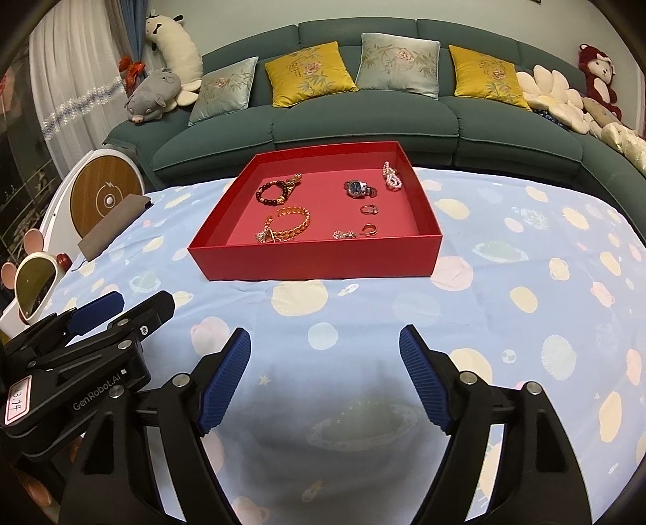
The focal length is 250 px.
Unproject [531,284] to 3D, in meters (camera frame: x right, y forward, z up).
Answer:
(0.217, 0.190, -0.024)

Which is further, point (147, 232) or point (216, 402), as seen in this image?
point (147, 232)

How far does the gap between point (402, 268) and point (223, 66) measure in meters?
1.761

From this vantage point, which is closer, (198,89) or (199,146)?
(199,146)

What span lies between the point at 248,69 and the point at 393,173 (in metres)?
1.285

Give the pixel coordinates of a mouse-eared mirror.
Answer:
(34, 282)

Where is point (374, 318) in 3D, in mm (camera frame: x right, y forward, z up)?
(43, 202, -48)

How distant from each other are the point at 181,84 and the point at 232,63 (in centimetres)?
36.4

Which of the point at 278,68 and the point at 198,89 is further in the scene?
the point at 198,89

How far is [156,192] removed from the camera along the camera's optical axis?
50.4 centimetres

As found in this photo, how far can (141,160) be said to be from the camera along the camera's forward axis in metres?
0.969

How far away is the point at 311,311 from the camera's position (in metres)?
0.217

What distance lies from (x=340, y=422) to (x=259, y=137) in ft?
3.187

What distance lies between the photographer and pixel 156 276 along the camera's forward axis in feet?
0.921

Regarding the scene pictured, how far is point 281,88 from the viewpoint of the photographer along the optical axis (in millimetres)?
1006

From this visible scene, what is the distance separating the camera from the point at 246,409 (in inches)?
6.28

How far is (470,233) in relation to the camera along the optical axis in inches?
10.04

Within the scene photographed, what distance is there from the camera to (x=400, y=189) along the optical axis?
333mm
